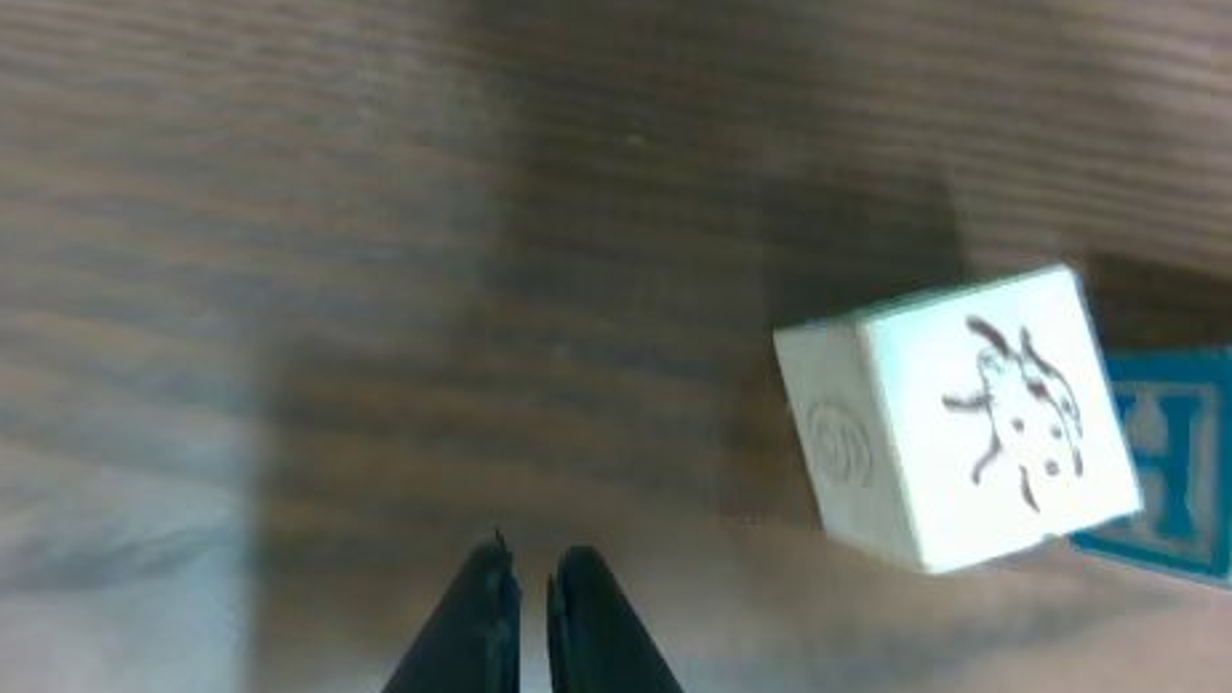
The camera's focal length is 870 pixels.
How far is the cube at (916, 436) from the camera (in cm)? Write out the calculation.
Physical span ≈ 3.9 cm
Endpoints: (806, 465), (1108, 386)
Span in the image = sqrt((1108 - 806)^2 + (465 - 386)^2) = 312 px
Distance = focal length * physical span / span in the image = 870 * 3.9 / 312 = 10.9 cm
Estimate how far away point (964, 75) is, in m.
0.140
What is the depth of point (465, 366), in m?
0.126
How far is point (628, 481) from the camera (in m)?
0.127
